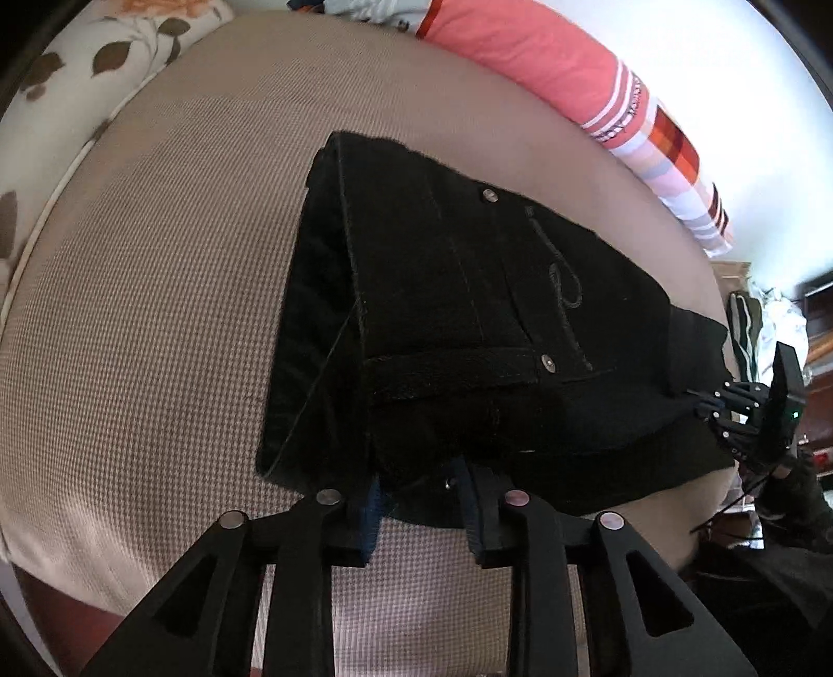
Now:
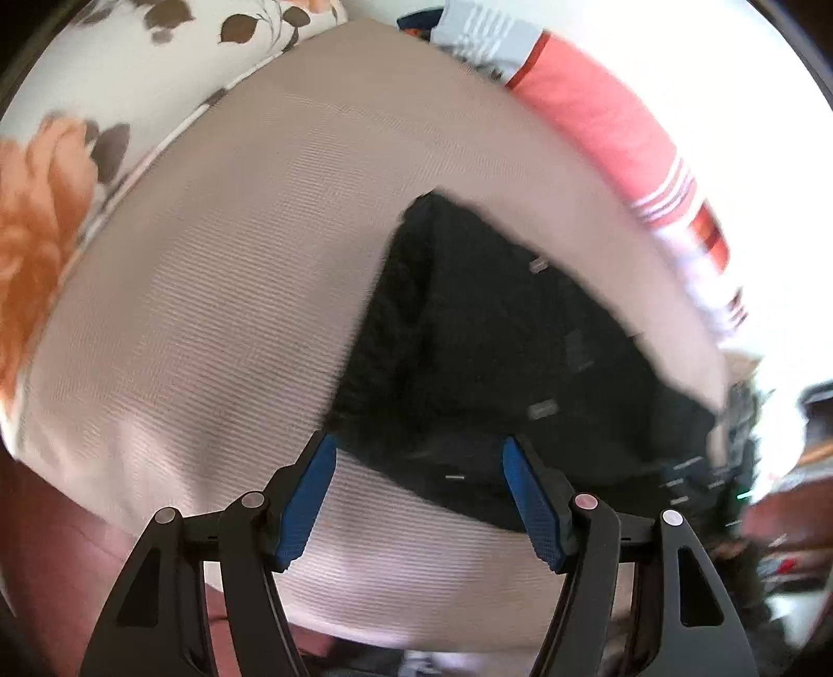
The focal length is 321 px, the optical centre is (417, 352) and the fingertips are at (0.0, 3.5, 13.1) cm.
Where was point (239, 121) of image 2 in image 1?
[126, 143]
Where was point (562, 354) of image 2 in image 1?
[545, 295]
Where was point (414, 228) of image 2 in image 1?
[320, 189]
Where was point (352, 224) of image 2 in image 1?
[249, 215]
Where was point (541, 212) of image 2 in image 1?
[480, 148]
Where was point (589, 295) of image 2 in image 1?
[555, 220]
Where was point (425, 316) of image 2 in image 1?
[354, 291]
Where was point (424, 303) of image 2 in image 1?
[350, 275]
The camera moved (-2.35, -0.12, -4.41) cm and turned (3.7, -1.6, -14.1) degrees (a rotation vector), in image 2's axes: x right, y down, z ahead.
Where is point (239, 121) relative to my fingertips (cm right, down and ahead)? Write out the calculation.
Same point in image 1: (126, 143)
Lens distortion: too large to triangulate
Depth: about 16.5 cm
Right of the camera: about -13.3 cm
Down from the camera: about -17.2 cm
Offset = (right, down, depth) - fingertips = (-13.3, -17.2, 16.5) - (0.0, 3.5, 13.1) = (-13.3, -20.7, 3.4) cm
Between the fingers? no
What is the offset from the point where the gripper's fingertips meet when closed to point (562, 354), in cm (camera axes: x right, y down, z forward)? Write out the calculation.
Same point in image 1: (545, 295)
Lens distortion: small
Without the rotation = (545, 295) rotated by (-3.7, 1.6, 14.1) degrees = (562, 349)
Parallax in y = 349 - 354 = -5 px, too small to triangulate
Depth: about 23.4 cm
Right of the camera: about 11.4 cm
Down from the camera: about 0.2 cm
Offset = (right, down, depth) - fingertips = (11.4, 0.2, 23.4) - (0.0, 3.5, 13.1) = (11.4, -3.3, 10.3) cm
Between the fingers? no
